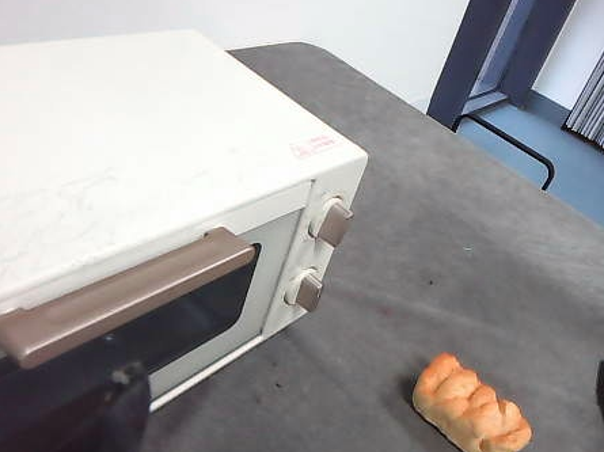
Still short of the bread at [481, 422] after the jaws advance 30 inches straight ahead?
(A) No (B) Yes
(A)

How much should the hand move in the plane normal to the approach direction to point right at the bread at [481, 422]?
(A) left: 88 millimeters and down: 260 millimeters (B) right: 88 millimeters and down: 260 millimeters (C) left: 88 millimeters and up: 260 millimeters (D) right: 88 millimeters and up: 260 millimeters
(B)

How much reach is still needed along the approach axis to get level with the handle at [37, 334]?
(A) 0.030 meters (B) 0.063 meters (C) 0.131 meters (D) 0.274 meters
(C)

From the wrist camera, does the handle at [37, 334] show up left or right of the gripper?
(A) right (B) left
(B)

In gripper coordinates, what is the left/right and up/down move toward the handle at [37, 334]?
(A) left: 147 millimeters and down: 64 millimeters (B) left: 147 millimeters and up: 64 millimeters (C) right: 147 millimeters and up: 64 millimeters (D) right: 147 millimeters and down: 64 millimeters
(A)

